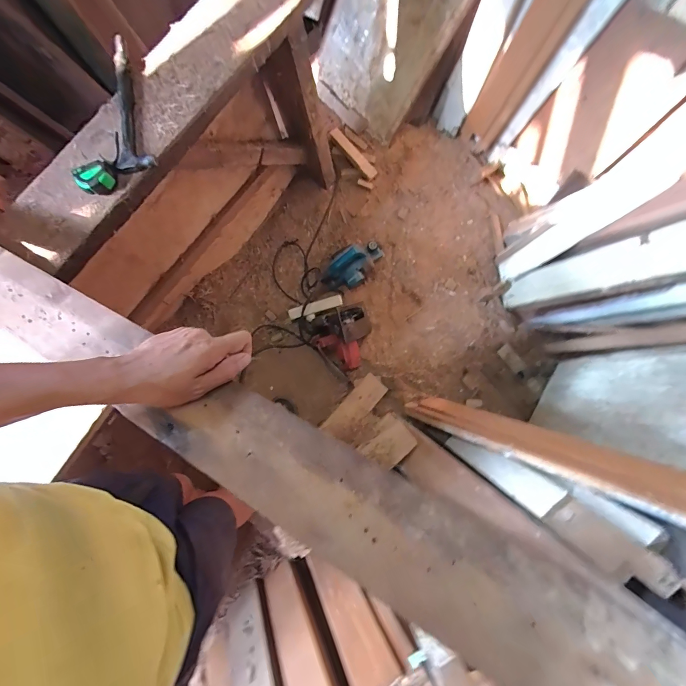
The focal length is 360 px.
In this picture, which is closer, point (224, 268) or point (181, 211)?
point (181, 211)

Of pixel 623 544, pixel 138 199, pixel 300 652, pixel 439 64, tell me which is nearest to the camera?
pixel 623 544

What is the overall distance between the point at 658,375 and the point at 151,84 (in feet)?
4.836

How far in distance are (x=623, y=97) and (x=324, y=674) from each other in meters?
1.839

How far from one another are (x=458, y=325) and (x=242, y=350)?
114.4 centimetres

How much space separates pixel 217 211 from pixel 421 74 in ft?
3.024

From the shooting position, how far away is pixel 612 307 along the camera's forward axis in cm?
106.2

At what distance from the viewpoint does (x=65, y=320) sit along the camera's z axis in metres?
0.477

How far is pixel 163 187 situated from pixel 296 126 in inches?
22.01

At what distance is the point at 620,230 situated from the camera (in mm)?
982

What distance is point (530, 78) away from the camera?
1234 millimetres

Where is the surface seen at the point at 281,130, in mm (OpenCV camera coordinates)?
(-219, -761, 1254)

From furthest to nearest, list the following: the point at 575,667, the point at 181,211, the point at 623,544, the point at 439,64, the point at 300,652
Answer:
the point at 439,64 > the point at 181,211 > the point at 300,652 > the point at 623,544 > the point at 575,667

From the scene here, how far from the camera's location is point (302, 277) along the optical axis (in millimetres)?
1444

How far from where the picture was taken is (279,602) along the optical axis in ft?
3.330

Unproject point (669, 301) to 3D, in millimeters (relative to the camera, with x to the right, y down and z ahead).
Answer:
(849, -108, 920)

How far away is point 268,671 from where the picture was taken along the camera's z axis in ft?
2.902

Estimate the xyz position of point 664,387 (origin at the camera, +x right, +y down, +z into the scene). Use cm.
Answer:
(84.3, 11.5, 93.4)

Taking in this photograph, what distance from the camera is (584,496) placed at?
2.440ft

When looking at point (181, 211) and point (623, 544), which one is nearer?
point (623, 544)

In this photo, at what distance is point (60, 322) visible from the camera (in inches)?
18.83

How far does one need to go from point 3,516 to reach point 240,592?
42.82 inches

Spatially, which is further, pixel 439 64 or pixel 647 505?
pixel 439 64
